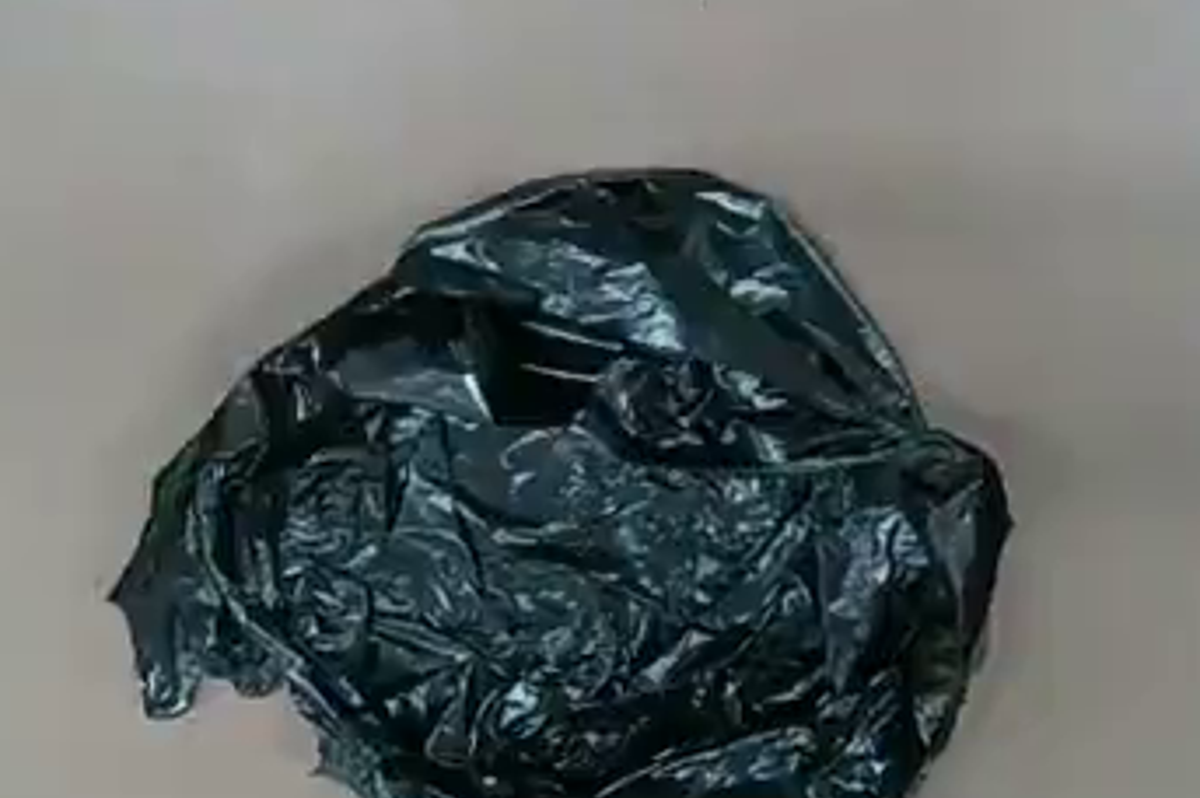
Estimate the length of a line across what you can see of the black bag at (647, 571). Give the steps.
Real size ≈ 33.9 cm
Edge pixels: (277, 347), (938, 748)
Size in pixels = √((938 − 277)² + (748 − 347)²) = 773 px
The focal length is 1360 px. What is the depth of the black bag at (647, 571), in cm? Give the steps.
Distance from the camera = focal length × real size ÷ size in pixels = 1360 × 33.9 ÷ 773 = 59.6 cm
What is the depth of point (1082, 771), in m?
0.672
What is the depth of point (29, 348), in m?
0.615
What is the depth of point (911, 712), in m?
0.616
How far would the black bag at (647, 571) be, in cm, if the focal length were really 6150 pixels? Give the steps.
Distance from the camera = focal length × real size ÷ size in pixels = 6150 × 33.9 ÷ 773 = 269.7 cm
